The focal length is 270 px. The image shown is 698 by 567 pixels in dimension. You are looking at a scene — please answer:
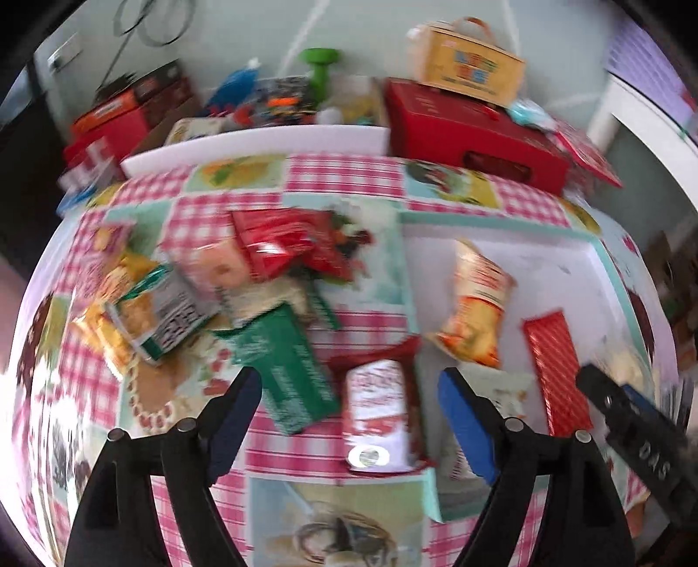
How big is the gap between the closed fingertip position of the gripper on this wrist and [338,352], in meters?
0.06

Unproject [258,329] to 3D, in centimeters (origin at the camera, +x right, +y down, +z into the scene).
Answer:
(-5.1, 1.7, 14.7)

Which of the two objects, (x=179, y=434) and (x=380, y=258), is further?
(x=380, y=258)

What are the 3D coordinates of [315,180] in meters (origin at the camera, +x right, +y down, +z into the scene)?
(-0.034, -0.125, 0.260)

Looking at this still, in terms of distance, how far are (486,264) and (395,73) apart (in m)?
0.52

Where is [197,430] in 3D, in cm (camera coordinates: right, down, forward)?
(-4.7, 4.1, 6.7)

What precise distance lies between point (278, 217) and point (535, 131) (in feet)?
1.80

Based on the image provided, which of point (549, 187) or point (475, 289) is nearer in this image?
point (475, 289)

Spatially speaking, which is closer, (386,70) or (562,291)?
(562,291)

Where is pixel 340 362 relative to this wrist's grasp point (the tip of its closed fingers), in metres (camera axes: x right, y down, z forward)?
(-0.005, 0.004, 0.031)

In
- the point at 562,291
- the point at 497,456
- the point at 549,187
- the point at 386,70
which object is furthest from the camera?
the point at 386,70

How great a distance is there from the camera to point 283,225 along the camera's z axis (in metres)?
0.18

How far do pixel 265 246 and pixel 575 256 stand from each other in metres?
0.35

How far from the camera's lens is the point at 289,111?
1.299 ft

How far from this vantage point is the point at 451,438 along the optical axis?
15.1 centimetres

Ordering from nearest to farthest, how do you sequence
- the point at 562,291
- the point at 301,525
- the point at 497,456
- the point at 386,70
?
the point at 497,456 < the point at 301,525 < the point at 562,291 < the point at 386,70

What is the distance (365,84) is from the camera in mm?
441

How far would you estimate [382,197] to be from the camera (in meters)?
0.26

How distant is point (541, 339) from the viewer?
180 mm

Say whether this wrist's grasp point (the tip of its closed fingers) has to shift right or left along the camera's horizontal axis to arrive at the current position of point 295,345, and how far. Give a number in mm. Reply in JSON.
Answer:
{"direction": "left", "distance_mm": 30}

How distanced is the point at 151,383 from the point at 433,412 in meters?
0.21

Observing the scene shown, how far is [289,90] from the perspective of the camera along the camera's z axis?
396mm

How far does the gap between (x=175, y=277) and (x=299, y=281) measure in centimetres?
9.2

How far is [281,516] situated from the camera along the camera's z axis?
0.13 metres

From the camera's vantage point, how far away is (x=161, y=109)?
33.5 centimetres

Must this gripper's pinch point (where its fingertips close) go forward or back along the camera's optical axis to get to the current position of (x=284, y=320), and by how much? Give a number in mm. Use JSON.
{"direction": "forward", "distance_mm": 22}

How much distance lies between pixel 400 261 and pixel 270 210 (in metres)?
0.11
